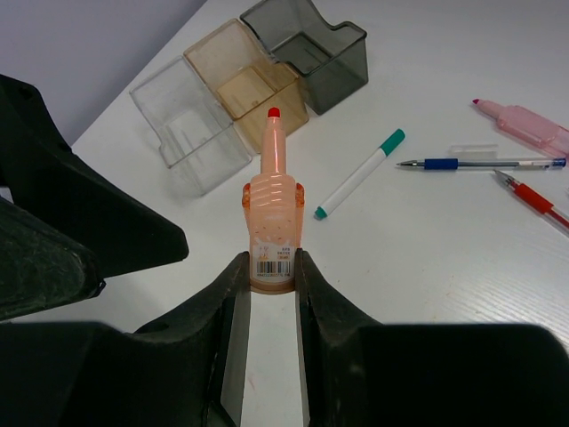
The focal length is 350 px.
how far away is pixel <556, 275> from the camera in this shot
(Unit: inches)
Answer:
That's 10.3 in.
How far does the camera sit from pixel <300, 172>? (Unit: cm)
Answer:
Looks like 37.4 cm.
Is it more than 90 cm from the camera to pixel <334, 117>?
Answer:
No
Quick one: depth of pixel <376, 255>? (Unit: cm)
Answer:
Its depth is about 30.9 cm.
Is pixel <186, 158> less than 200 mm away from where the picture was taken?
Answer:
No
